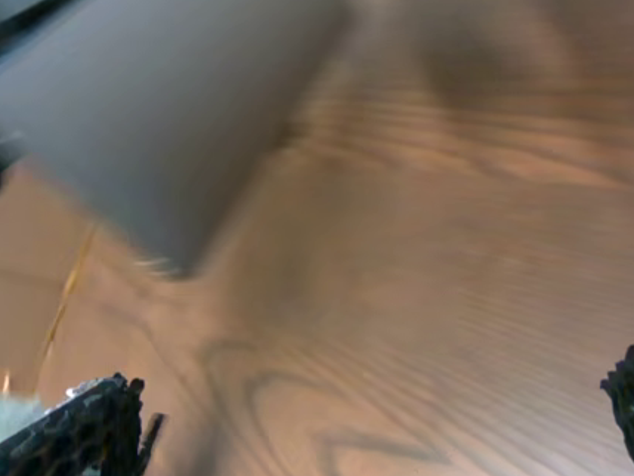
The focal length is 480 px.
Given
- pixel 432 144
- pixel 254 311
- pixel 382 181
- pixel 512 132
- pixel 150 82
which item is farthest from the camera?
pixel 254 311

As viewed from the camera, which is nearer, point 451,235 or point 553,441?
point 553,441

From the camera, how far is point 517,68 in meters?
0.31

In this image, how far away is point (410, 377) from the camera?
0.32m

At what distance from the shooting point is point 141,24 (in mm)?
153

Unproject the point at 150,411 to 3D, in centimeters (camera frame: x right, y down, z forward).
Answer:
(-18.9, 19.8, 56.7)

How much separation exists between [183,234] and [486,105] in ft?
0.80

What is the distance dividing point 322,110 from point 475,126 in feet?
0.60

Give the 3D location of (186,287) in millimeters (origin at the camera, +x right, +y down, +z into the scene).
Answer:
(-151, 58, 580)

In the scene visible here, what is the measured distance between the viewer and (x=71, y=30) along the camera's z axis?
0.14m

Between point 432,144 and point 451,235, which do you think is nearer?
point 451,235

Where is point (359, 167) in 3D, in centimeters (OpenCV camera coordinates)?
(3.7, -6.0, 40.7)

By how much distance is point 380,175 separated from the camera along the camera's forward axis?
0.39 meters

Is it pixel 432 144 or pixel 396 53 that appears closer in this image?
pixel 432 144

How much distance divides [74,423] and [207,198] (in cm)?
10.3

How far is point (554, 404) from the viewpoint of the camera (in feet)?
0.80

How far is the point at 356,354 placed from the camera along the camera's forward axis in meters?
0.36

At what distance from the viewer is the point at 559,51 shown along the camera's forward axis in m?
0.29

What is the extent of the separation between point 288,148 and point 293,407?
251mm

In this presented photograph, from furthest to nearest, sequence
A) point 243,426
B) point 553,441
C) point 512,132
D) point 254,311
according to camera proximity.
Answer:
1. point 254,311
2. point 243,426
3. point 512,132
4. point 553,441

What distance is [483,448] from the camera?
0.872ft

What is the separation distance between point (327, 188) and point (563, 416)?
0.27 m

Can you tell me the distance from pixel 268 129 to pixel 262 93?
13 millimetres
